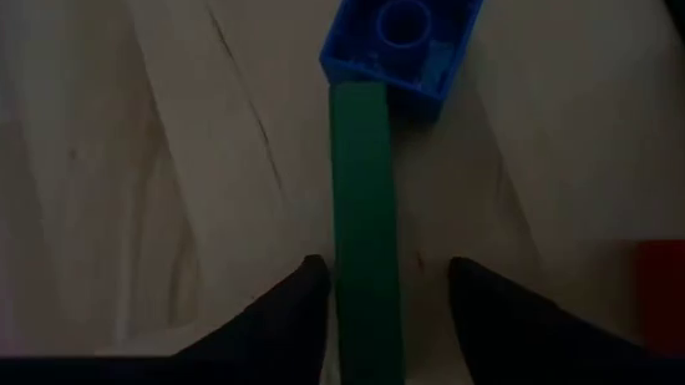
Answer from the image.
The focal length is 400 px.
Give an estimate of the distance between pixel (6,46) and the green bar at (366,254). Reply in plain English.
The segment joining pixel (6,46) and the green bar at (366,254) has a length of 5.5 in.
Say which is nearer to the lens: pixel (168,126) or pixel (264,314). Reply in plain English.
Of pixel (168,126) and pixel (264,314), nearest the camera position is pixel (264,314).
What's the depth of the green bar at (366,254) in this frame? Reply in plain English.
In camera coordinates, the green bar at (366,254) has a depth of 3.4 in.
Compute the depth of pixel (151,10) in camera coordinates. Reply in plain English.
The depth of pixel (151,10) is 5.1 in.
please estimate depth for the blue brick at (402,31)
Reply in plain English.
The blue brick at (402,31) lies at roughly 4.0 in from the camera.
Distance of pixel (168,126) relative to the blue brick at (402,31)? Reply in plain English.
The blue brick at (402,31) and pixel (168,126) sit about 2.9 in from each other.
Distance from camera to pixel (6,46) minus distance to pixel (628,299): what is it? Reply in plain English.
Subtracting the depth of pixel (628,299) from that of pixel (6,46) gives 1.5 in.
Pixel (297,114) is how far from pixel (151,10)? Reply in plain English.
Pixel (151,10) and pixel (297,114) sit about 2.3 in from each other.
